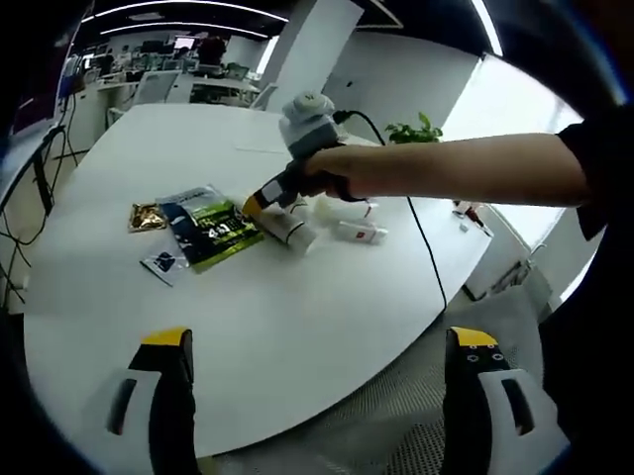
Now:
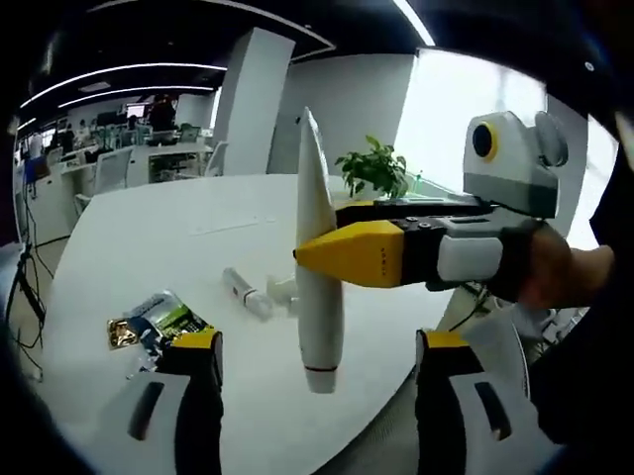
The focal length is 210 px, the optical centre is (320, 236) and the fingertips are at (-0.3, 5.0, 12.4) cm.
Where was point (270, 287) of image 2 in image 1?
[319, 207]
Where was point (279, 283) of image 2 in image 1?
[331, 205]
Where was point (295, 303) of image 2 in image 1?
[343, 227]
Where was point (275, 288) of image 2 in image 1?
[325, 209]
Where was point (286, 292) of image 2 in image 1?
[333, 216]
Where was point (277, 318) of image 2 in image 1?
[320, 238]
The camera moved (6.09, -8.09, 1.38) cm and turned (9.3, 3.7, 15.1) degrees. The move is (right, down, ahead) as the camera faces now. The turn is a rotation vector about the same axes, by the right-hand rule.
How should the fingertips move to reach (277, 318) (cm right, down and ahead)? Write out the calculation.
In image 1: (320, 238)
Lens distortion: too large to triangulate
Depth ~ 34.2 cm
Right of the camera ~ -7.5 cm
Down from the camera ~ 14.2 cm
Offset = (right, down, depth) - fingertips = (-7.5, 14.2, 34.2) - (-0.3, 5.0, 12.4) = (-7.2, 9.2, 21.8) cm
Would closing now pinch that exact spot? no
